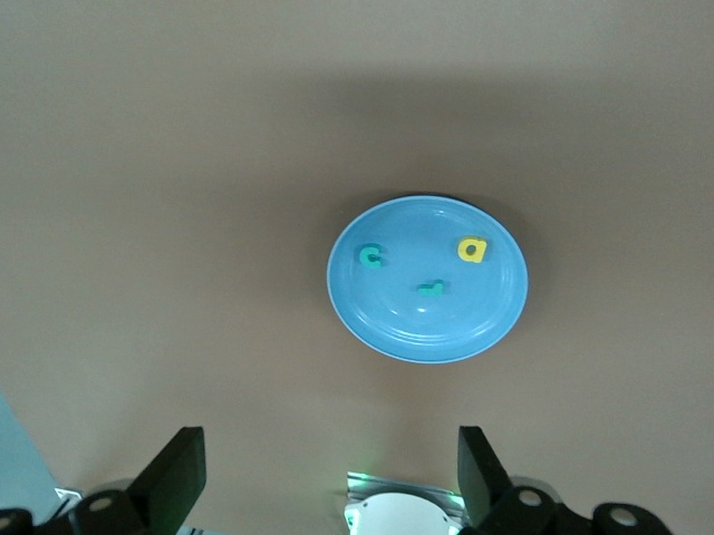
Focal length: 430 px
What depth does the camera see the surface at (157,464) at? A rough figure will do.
I'd estimate 12cm.

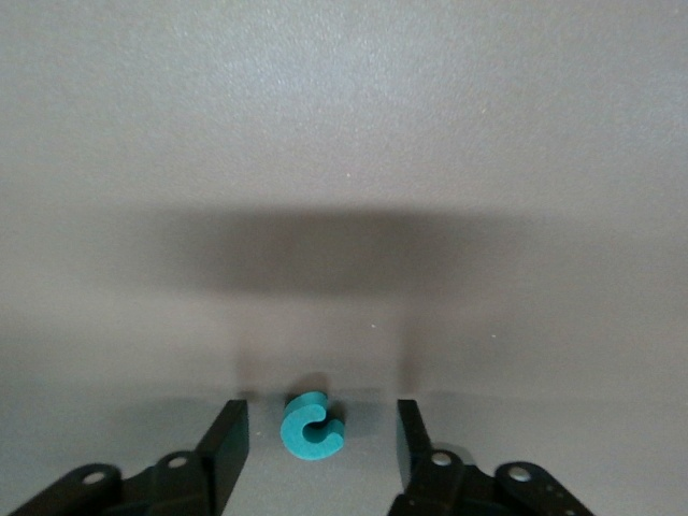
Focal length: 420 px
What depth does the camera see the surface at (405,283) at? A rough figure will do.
I'd estimate 15cm.

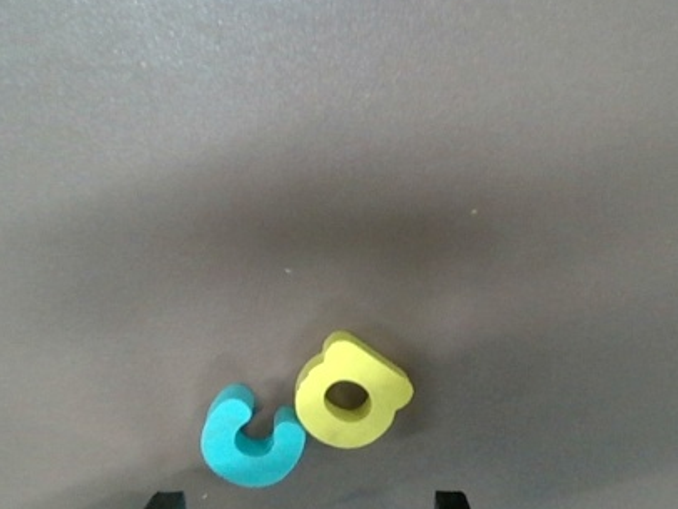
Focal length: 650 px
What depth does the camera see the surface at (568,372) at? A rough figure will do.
I'd estimate 16cm.

